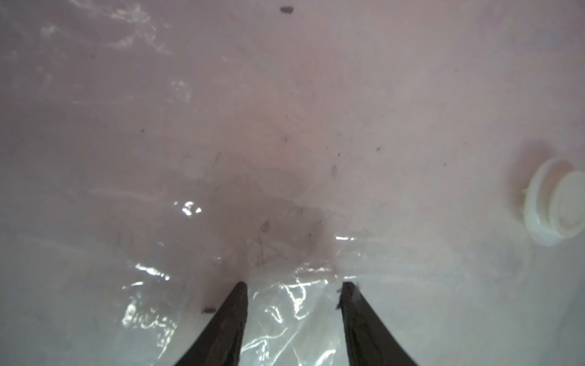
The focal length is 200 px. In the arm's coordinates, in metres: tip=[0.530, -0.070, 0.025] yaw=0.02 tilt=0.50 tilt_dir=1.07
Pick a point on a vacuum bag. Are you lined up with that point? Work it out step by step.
Vacuum bag: pixel (271, 319)
Going straight down, the gripper lands at: (288, 287)
Offset right in the image ~ -0.008 m
Offset up in the image ~ -0.015 m
Image right, in the arm's axes = (cos(yaw), sin(yaw)) = (cos(0.02), sin(0.02)) = (1.000, 0.020)
Image up, in the arm's axes = (-sin(yaw), cos(yaw)) = (-0.020, 1.000)
Move = offset right * image right + offset up * image up = -0.008 * (1.000, 0.020) + (-0.015) * (-0.020, 1.000) = (-0.008, -0.015) m
Goal = tip + move = (0.530, -0.070) + (-0.008, -0.015) = (0.522, -0.085) m
Distance to move = sqrt((-0.008)**2 + (-0.015)**2) = 0.017 m
Lined up (within 0.02 m)? 0.017 < 0.02, so yes
